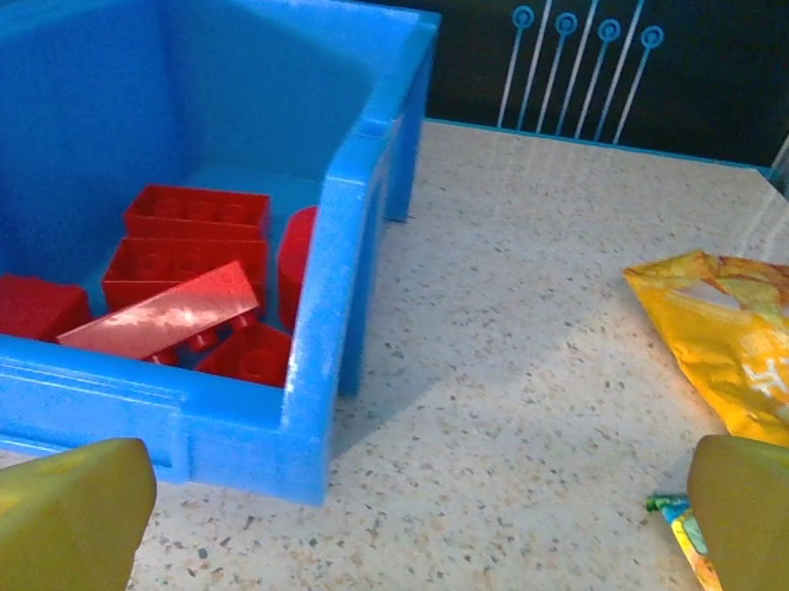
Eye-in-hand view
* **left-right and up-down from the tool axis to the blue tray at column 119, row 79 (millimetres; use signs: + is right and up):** -139, 39
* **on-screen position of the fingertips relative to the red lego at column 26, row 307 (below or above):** below
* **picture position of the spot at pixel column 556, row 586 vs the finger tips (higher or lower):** lower
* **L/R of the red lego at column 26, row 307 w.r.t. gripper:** left
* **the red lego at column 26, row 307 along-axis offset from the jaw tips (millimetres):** 93
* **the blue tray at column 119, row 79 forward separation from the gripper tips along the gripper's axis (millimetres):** 195
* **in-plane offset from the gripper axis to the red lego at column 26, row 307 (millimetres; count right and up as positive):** -136, -24
